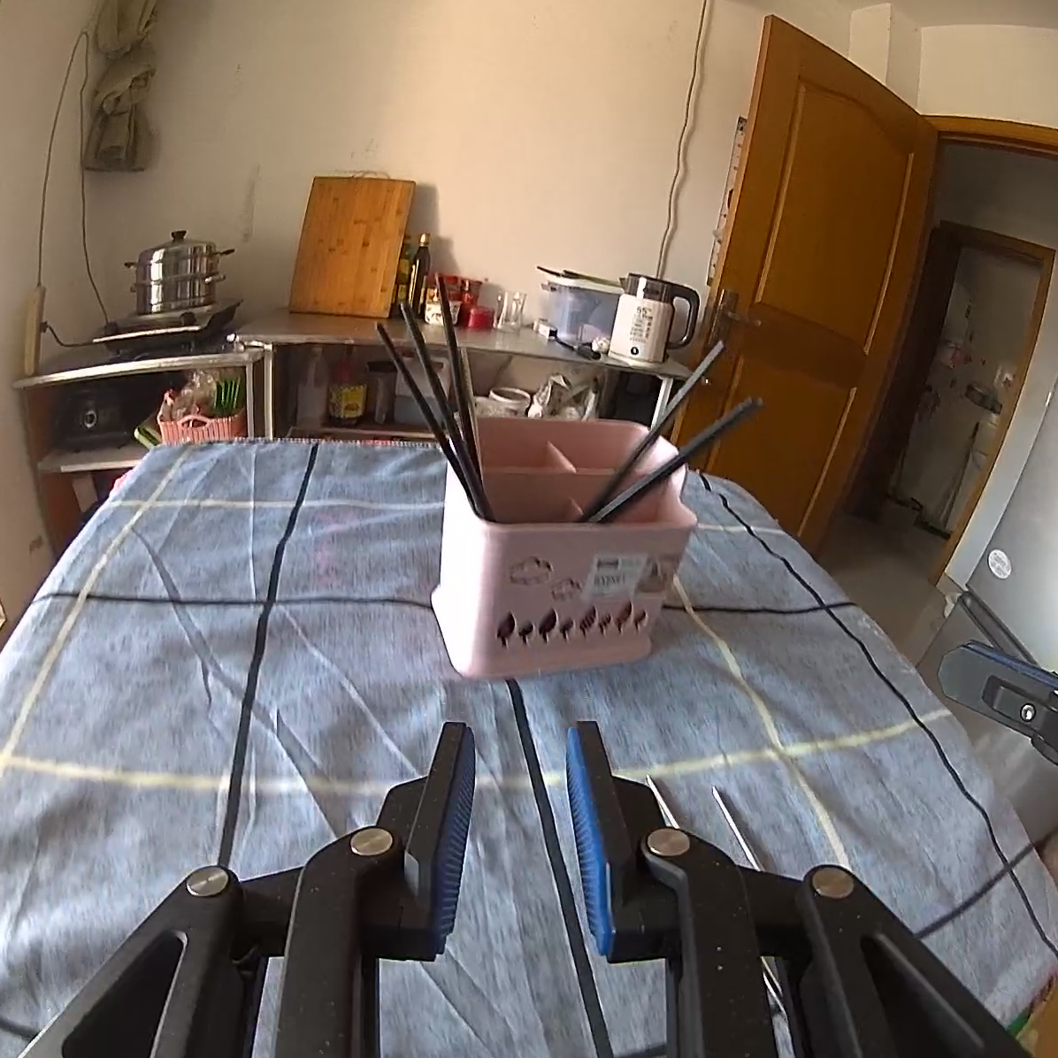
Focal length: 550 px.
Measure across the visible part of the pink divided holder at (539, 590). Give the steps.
Actual size ≈ 17.0 cm
Edges: (561, 669), (568, 420)
Size in pixels = √((568 - 561)² + (669 - 420)²) = 249 px
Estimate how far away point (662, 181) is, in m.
1.327
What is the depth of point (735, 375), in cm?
142.8
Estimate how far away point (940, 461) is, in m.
2.862
